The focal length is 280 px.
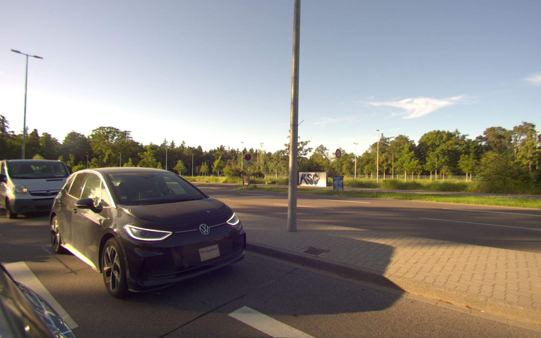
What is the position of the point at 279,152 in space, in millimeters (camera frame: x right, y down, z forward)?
(1473, -1734, 31872)

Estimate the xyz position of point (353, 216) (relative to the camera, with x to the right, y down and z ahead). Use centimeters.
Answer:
(279, 151, 902)

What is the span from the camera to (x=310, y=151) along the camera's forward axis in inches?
1252

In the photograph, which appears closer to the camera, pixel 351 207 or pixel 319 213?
pixel 319 213

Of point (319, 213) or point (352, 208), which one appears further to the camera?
point (352, 208)

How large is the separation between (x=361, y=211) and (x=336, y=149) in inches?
341

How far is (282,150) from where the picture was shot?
32.0 m

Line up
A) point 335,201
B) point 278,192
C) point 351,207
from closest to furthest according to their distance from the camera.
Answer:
point 351,207, point 335,201, point 278,192

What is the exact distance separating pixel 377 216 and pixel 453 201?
7.71 m

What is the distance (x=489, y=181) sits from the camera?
2086 centimetres

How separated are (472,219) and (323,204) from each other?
551 centimetres

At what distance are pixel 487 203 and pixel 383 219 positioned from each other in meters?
8.35

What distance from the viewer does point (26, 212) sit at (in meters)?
9.01

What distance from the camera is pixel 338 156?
18860mm

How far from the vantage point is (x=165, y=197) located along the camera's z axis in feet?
17.7

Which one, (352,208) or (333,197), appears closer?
(352,208)

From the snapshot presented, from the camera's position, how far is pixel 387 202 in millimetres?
13883

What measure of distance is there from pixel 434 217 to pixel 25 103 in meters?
33.5

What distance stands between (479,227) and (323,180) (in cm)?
2059

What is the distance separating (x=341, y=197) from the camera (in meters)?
17.6

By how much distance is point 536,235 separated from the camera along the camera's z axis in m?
6.21

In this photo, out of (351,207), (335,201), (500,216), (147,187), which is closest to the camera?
(147,187)

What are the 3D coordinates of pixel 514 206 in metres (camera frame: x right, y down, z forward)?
(11.00, 1.67, 12.47)
